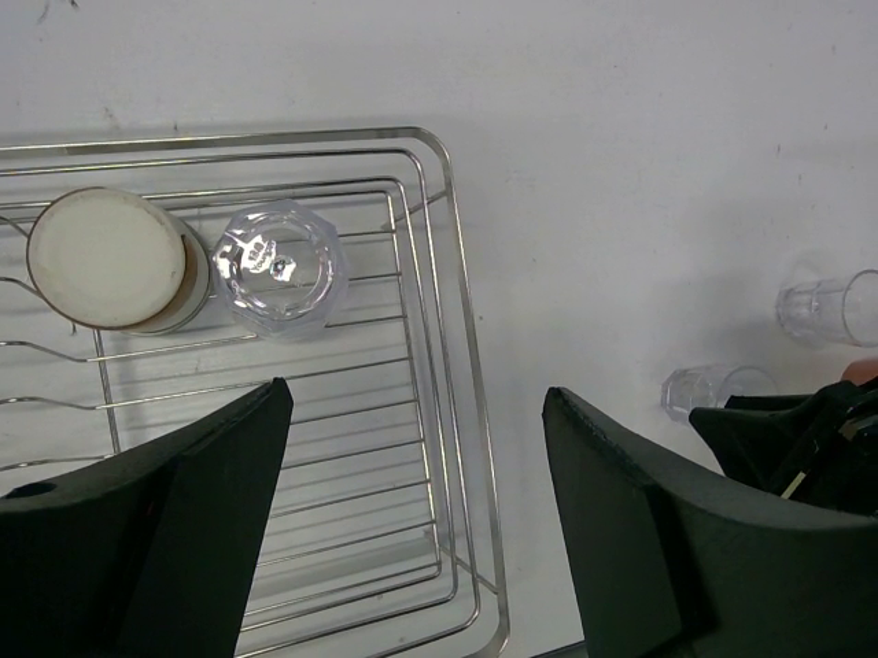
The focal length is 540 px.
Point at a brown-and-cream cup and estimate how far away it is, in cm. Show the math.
Position in the image: (106, 258)
Opposite edges: (111, 329), (127, 191)
Size in pixels = sqrt((127 - 111)^2 + (329 - 191)^2) = 139 px
Actual size ≈ 6.5 cm
Depth = focal length * actual size / size in pixels = 540 * 6.5 / 139 = 25.3 cm
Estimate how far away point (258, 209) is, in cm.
26.4
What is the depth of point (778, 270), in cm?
49.3
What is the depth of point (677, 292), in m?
0.464
